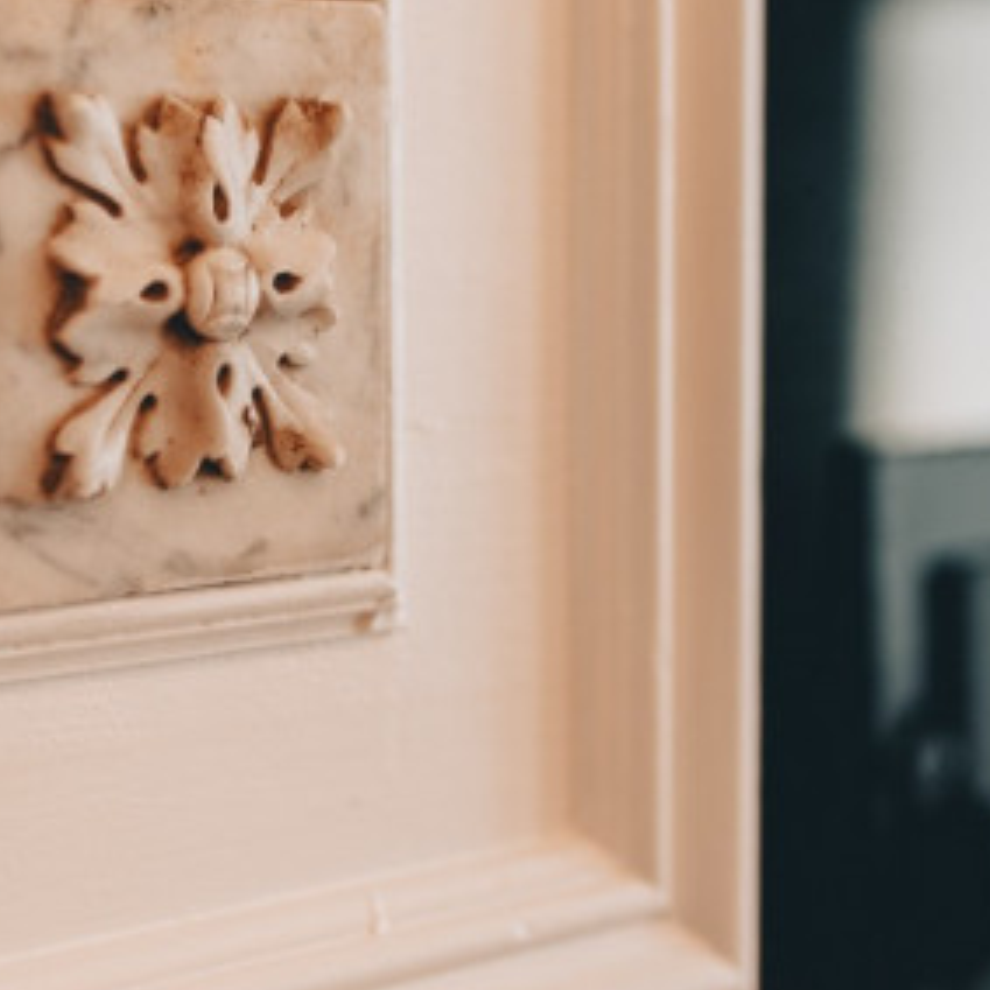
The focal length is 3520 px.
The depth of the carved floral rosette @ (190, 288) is 22.3 inches.
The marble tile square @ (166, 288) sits 22.3 inches from the camera.
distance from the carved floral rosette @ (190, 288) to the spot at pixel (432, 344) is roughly 2.3 inches
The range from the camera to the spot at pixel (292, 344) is 23.1 inches.
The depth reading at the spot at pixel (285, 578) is 23.2 inches.
